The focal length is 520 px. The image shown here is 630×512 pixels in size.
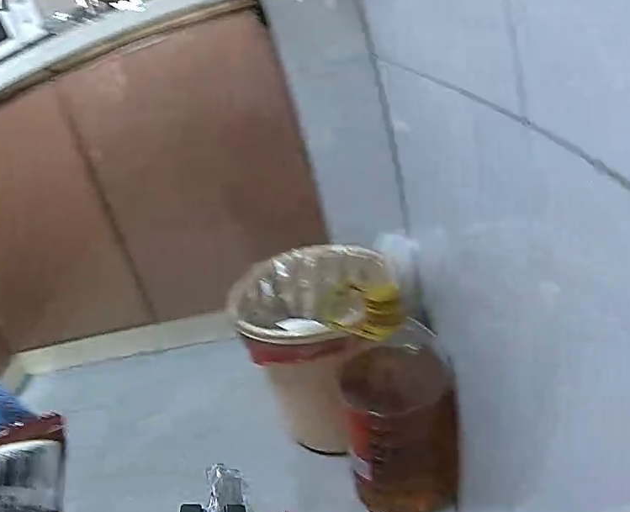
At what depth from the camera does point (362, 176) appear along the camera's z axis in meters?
0.884

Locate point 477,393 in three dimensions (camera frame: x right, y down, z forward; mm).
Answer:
(176, 136, 518)

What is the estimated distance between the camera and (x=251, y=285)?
0.868 meters

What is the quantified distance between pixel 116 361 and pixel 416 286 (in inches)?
32.23

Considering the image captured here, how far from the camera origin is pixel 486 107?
32.0 cm

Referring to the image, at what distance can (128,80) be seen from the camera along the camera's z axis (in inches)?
37.77

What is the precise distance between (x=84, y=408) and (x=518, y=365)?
3.460 feet

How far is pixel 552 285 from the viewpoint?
0.881 feet

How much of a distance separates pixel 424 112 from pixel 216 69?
0.563 metres

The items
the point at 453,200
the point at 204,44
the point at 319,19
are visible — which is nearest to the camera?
the point at 453,200

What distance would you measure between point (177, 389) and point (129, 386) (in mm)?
144

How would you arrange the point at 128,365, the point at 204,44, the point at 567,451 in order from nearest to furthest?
1. the point at 567,451
2. the point at 204,44
3. the point at 128,365

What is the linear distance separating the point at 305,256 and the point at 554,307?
674 mm

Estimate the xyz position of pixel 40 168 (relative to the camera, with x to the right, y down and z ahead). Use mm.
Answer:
(-584, -222, 1025)

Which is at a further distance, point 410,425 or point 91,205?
point 91,205

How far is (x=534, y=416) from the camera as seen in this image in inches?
12.66

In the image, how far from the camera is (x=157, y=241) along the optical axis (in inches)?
43.99

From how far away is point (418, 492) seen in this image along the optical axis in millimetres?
679

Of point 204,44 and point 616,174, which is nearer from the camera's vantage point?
point 616,174

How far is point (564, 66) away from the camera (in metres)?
0.194

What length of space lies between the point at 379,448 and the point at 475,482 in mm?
140

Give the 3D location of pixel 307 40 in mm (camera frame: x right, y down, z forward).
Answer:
(3, -347, 781)

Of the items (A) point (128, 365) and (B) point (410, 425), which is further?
(A) point (128, 365)
